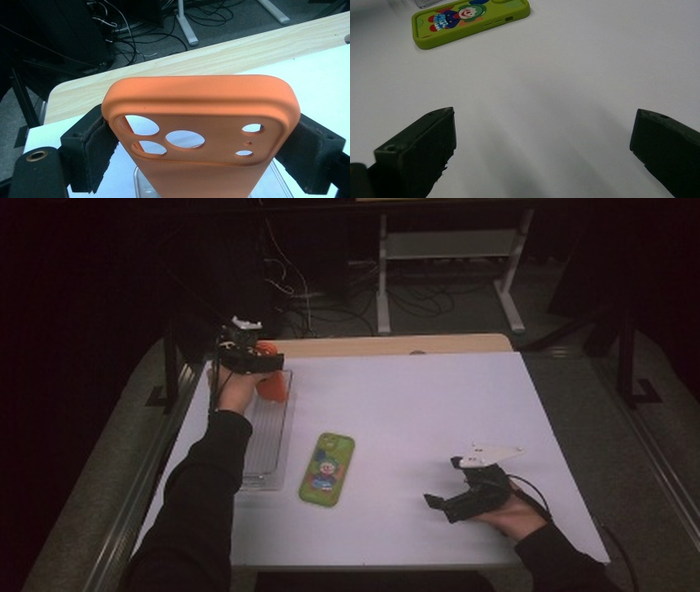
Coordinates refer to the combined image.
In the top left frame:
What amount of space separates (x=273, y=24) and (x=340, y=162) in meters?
1.608

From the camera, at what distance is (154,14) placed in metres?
1.256

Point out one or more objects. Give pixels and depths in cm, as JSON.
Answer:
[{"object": "orange phone case", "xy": [202, 120], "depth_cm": 6.3}, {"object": "pale wood-grain strip", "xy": [230, 62], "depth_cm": 31.6}]

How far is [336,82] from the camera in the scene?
0.806 ft

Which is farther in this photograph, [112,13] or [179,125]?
[112,13]

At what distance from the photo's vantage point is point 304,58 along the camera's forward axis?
27.5 centimetres

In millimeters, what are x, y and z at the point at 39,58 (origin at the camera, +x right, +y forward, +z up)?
(-803, 1049, 238)

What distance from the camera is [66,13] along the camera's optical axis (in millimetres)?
936

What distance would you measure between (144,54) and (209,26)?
57.6 cm

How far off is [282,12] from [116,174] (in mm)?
1748

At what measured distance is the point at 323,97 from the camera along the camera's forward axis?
0.235 m

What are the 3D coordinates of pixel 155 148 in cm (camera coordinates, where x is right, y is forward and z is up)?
(-2.5, 23.0, -6.3)

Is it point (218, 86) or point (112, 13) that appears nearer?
point (218, 86)

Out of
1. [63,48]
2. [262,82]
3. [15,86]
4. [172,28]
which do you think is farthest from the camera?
[172,28]

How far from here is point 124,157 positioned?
0.726ft

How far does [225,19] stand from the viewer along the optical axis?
1.463 meters

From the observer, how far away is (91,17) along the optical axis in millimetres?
1002

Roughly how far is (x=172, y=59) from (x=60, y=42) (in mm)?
992
